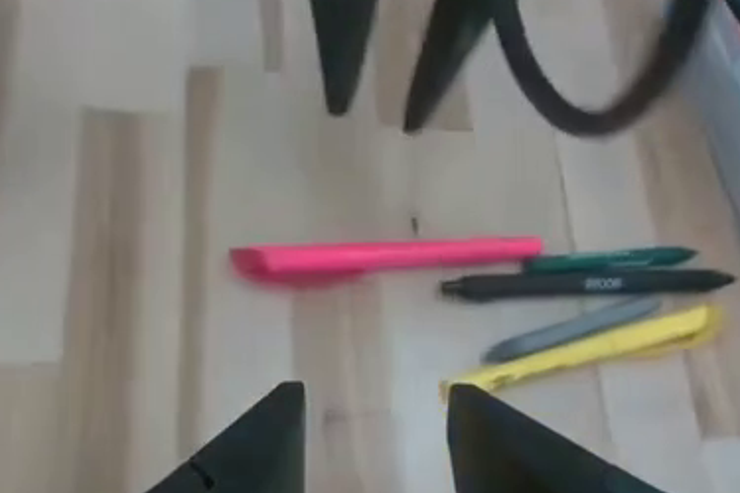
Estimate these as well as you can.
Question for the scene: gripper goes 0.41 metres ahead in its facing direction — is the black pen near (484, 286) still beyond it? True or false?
False
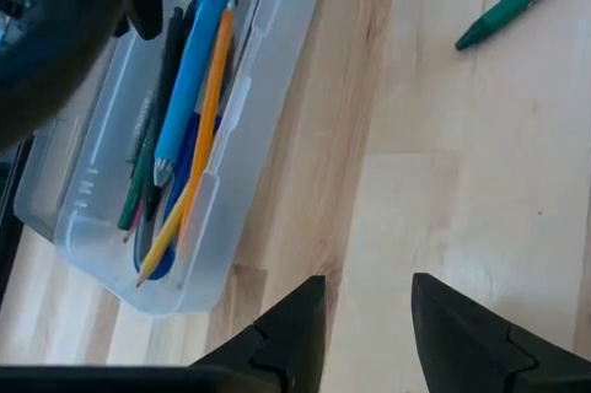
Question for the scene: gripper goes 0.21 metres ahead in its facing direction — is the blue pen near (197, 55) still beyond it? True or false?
False
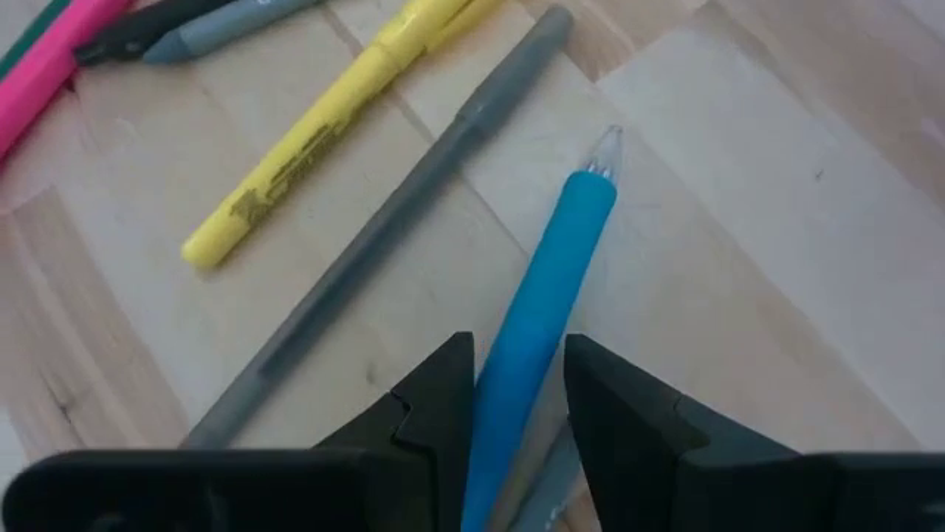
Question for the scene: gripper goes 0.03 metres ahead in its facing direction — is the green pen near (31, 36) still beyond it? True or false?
True
